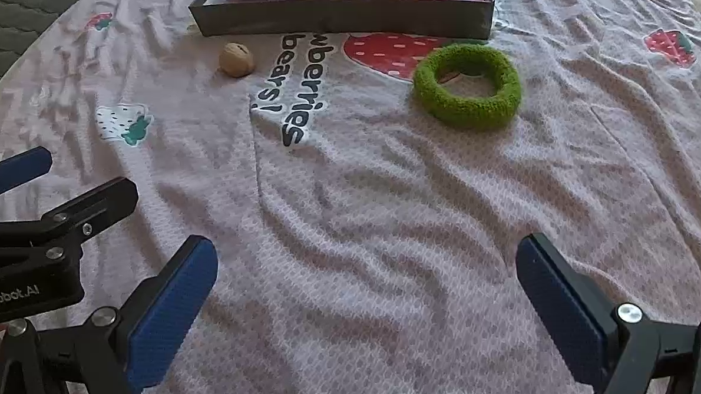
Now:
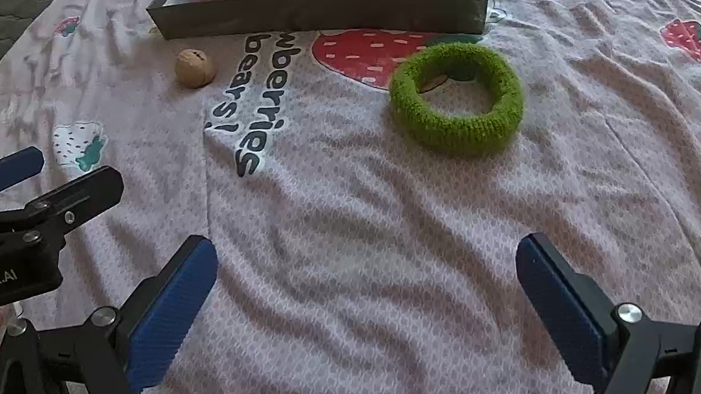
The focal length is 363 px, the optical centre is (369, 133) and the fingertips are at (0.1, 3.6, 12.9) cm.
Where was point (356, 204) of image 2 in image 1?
[387, 165]
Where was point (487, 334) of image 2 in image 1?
[495, 267]
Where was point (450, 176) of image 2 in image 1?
[463, 144]
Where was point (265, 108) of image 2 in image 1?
[305, 94]
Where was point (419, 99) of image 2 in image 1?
[437, 85]
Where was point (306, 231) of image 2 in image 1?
[345, 186]
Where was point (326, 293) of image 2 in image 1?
[363, 234]
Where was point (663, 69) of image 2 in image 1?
[643, 69]
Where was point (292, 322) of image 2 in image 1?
[335, 258]
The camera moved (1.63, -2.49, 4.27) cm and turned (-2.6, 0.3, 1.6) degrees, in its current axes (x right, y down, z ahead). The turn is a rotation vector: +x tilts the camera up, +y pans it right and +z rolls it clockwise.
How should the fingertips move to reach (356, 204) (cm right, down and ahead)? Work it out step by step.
Same point in image 1: (387, 165)
Lens distortion: small
Without the rotation = (387, 165) rotated by (2.6, -0.3, -1.6) degrees = (386, 148)
Shift in y = 148 - 204 = -56 px
Pixels from centre = 148 - 133 = 15 px
Depth = (focal length * move down - pixels from centre * move ahead) / shift = (363 * (-2.49) - 15 * 4.27) / (-56) = (-903.87 - 64.05) / (-56) = -967.92 / (-56) = 17.3 cm
Right of the camera = (x - centre x) * depth / focal length = (356 - 369) * 17.3 / 363 = -0.6 cm
Down from the camera = (y - centre y) * depth / focal length = (204 - 133) * 17.3 / 363 = 3.4 cm
Offset = (right, down, depth) - fingertips = (-0.6, 3.4, 17.3) - (0.1, 3.6, 12.9) = (-0.7, -0.2, 4.4) cm
Between the fingers? no
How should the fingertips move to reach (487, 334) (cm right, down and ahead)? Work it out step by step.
Same point in image 1: (495, 267)
Lens distortion: too large to triangulate
Estimated depth: about 12.7 cm
Right of the camera: about 4.9 cm
Down from the camera: about 8.3 cm
Offset = (right, down, depth) - fingertips = (4.9, 8.3, 12.7) - (0.1, 3.6, 12.9) = (4.8, 4.7, -0.2) cm
Between the fingers? no
